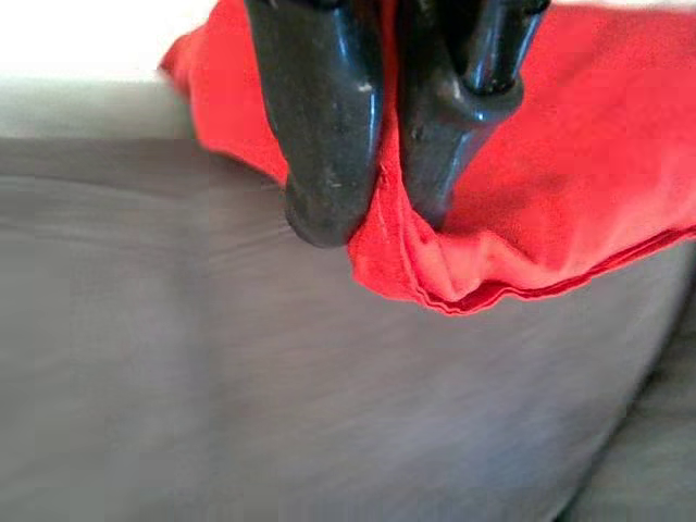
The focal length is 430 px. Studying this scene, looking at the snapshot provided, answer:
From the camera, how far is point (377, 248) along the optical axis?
7.7 centimetres

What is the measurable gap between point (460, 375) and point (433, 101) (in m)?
0.325

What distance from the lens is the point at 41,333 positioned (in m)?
0.238

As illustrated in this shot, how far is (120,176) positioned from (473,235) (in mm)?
250

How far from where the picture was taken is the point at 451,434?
370mm

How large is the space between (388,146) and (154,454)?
0.967 ft

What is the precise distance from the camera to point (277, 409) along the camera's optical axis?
0.977 ft

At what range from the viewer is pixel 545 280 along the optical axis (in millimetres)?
102

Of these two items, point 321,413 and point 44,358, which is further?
point 321,413

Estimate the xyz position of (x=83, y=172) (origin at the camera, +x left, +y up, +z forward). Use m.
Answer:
(0.163, 0.052, 0.259)

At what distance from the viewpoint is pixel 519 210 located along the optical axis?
10.5cm

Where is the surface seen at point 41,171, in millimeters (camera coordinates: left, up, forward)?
(182, 51, 251)

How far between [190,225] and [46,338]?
0.332ft

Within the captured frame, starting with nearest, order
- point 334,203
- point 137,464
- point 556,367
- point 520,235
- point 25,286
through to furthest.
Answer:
point 334,203 < point 520,235 < point 25,286 < point 137,464 < point 556,367

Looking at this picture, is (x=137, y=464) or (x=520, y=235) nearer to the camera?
(x=520, y=235)

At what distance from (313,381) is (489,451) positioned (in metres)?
0.215

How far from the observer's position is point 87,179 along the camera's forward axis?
0.848 feet

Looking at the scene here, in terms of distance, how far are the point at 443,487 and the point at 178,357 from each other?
279 millimetres

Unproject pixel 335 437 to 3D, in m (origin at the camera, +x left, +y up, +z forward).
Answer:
(0.012, -0.134, 0.320)

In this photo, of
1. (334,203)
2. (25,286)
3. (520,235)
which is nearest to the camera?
(334,203)

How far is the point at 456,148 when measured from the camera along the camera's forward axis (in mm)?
62

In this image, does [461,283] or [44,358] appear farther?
[44,358]

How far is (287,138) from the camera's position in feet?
0.202
